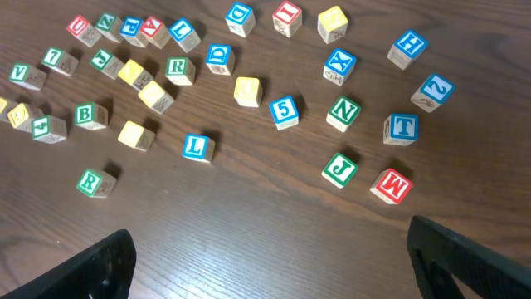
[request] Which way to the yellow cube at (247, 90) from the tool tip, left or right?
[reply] left
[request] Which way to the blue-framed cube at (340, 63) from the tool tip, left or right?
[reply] right
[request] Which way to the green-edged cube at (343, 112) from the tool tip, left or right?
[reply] right
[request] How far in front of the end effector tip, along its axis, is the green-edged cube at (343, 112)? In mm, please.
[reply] 244
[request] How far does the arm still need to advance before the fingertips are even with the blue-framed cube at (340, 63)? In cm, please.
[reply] 28.3
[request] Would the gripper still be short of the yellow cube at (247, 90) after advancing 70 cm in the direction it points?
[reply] No
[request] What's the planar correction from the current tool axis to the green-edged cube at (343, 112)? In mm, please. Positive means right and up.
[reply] [97, -25]
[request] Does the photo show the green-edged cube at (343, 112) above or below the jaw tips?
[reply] Above
